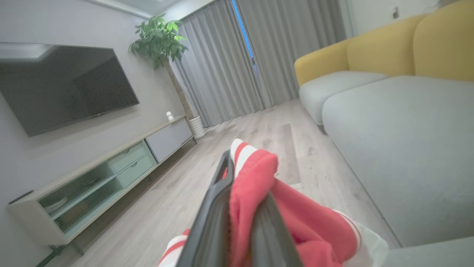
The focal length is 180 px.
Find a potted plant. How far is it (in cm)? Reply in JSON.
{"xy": [158, 46], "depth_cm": 262.9}
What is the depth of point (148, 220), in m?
1.33
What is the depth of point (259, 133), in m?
2.23
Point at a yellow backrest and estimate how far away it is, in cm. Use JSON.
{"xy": [380, 48], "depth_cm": 140.8}
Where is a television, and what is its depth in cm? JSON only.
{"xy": [64, 84], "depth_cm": 159.6}
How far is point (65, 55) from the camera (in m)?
1.66
